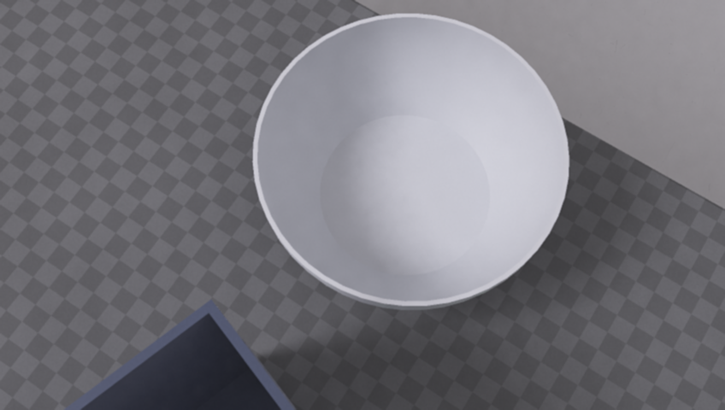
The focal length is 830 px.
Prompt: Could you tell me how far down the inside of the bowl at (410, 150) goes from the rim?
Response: 4.7 centimetres

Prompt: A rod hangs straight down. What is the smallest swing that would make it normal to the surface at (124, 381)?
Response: 89°

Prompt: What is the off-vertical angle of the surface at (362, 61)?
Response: 23°

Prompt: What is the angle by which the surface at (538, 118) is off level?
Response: 76°

